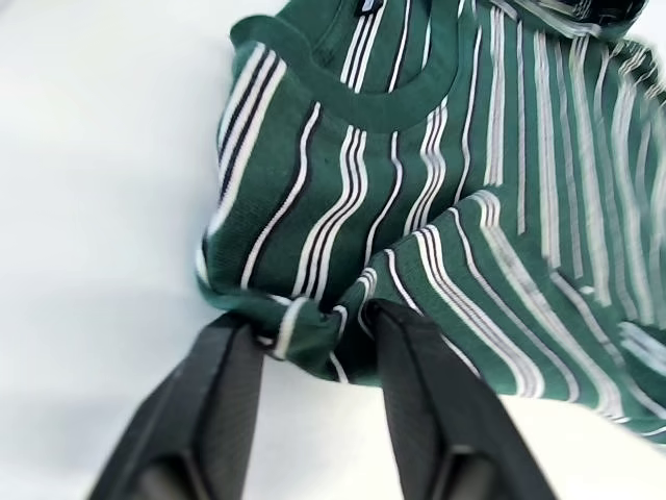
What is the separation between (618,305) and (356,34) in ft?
0.59

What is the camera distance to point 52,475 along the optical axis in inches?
3.55

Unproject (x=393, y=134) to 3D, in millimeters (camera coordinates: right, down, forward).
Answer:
(26, -56, 132)

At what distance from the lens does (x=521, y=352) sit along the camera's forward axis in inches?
5.08

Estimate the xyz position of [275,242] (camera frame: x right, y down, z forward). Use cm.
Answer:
(-1.8, -0.9, 10.2)

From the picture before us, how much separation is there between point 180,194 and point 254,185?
0.108 feet

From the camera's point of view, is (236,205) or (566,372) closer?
(236,205)

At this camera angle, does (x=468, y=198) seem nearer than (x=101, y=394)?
No

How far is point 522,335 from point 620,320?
68 millimetres

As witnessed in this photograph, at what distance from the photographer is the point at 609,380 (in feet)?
0.46

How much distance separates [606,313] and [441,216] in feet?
0.34

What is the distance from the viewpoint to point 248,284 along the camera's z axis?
9.6cm

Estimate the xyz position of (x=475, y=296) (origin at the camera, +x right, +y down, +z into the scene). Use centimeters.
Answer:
(5.6, 1.0, 12.3)

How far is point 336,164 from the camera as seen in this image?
11.7 centimetres

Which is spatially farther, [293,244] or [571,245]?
[571,245]

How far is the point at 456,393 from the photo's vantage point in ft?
0.20

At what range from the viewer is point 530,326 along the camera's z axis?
13.7 cm

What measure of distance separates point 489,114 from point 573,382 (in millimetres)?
131

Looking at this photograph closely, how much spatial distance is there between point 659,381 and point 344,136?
0.576 ft

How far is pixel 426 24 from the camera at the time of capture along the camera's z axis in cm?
15.4

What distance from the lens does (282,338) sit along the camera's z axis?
8.3 cm
